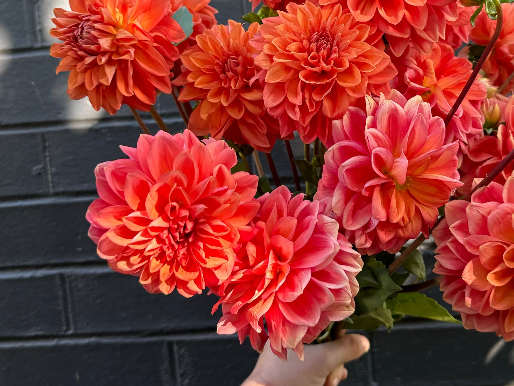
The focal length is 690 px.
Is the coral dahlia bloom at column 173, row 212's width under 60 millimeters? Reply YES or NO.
NO.

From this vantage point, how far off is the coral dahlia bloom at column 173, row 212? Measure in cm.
45.6

